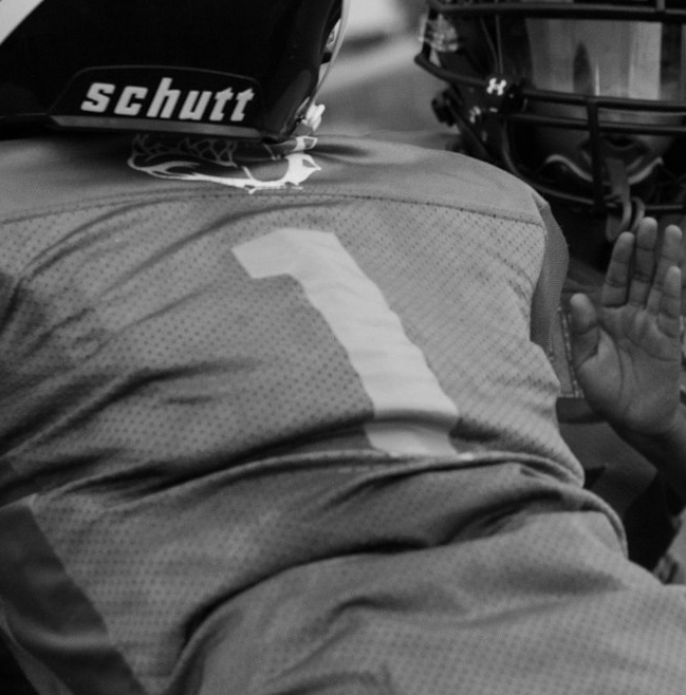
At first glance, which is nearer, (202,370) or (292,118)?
(202,370)

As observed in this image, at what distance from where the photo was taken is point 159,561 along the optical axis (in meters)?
3.15

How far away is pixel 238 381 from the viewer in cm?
324

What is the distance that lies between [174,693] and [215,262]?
484 millimetres

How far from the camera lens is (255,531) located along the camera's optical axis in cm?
313

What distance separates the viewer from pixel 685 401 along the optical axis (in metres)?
5.67

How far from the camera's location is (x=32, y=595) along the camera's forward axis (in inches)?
131

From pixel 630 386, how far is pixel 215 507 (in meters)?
1.76

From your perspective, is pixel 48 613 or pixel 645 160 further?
pixel 645 160

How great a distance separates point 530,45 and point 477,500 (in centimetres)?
268

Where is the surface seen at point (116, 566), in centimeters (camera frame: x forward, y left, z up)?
(319, 20, -20)

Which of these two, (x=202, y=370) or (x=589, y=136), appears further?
(x=589, y=136)

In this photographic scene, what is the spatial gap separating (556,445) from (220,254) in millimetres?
396

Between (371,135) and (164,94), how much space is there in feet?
4.22

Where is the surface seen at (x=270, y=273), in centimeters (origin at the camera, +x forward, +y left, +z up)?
(341, 7, 7)

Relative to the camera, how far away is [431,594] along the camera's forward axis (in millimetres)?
3060

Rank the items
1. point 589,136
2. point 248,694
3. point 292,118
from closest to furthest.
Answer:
point 248,694
point 292,118
point 589,136

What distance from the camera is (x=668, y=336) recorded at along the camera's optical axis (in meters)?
4.82

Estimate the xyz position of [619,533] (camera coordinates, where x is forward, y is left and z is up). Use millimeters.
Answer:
(3492, -271, -183)

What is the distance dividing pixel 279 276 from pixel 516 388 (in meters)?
0.28

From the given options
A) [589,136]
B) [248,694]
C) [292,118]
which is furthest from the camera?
[589,136]

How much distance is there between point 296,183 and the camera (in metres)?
3.73

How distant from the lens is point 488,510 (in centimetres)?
322
